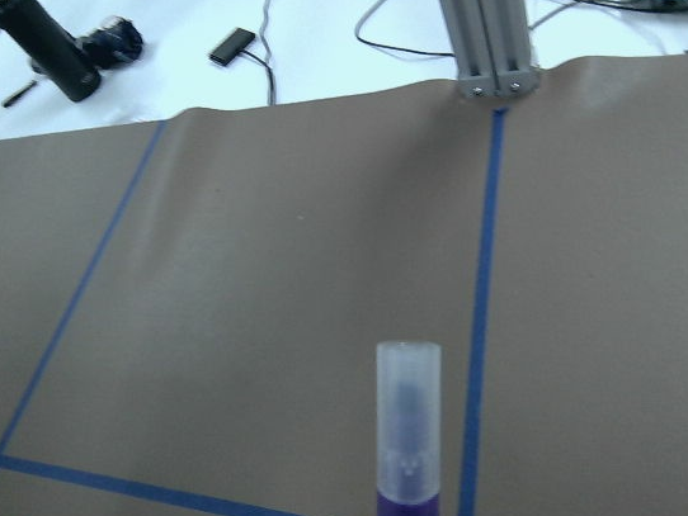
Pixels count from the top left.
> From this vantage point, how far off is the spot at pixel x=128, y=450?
460mm.
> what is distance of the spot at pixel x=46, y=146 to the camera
767mm.
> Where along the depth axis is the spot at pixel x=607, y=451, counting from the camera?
339mm.
